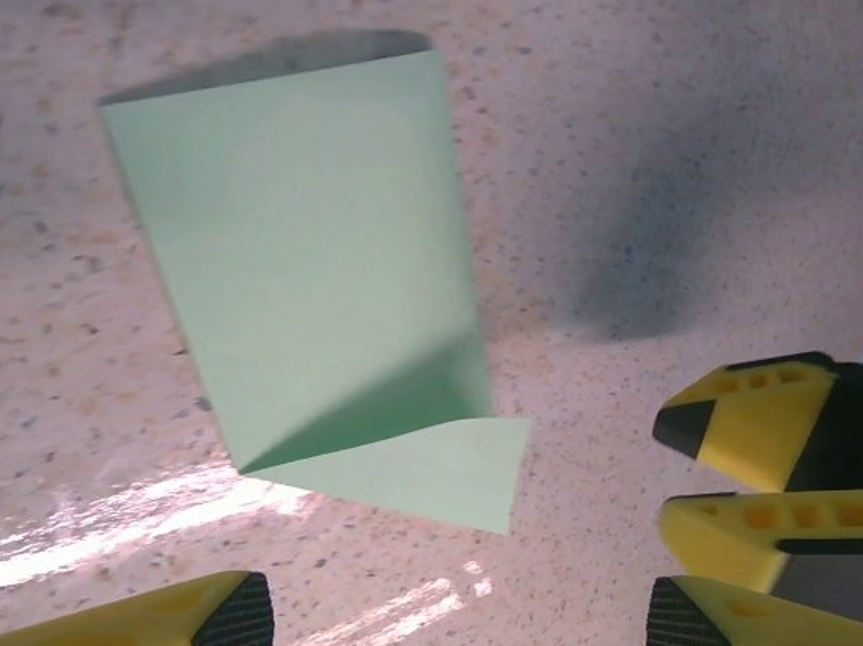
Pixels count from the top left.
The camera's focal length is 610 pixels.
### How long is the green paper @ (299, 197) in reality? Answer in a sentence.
The object referred to as the green paper @ (299, 197) is roughly 135 mm long.

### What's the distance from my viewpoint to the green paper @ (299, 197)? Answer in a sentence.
The distance from the camera to the green paper @ (299, 197) is 167 mm.

